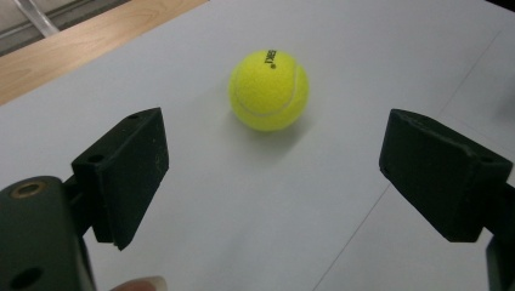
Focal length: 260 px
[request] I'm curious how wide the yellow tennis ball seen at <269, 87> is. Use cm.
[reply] 6.2 cm
